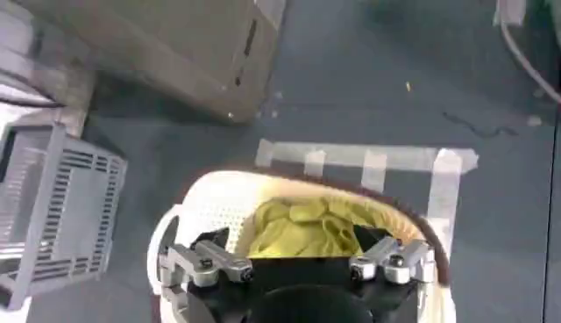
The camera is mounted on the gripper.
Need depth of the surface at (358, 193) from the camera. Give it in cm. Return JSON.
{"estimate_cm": 39}
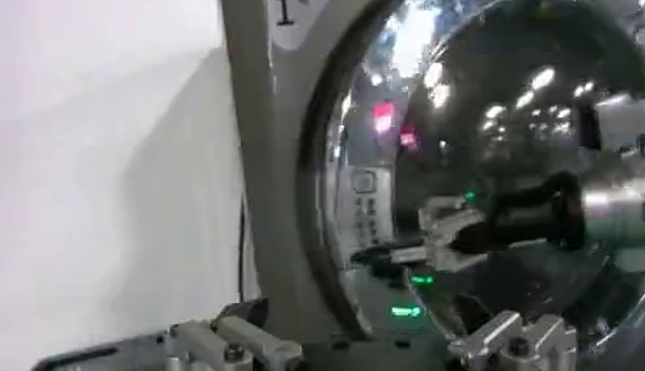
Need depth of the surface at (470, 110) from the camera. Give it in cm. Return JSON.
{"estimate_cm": 49}
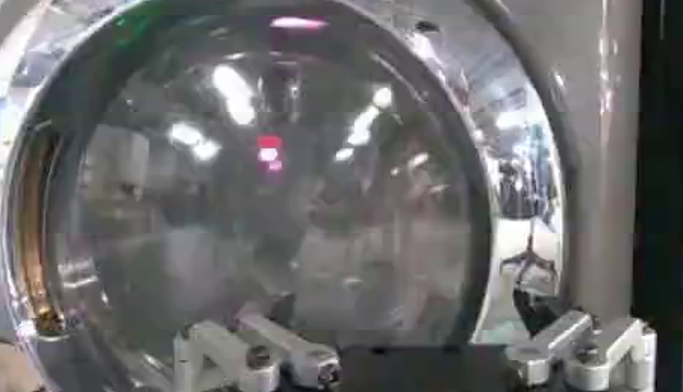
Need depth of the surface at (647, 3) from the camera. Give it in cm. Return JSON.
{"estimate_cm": 43}
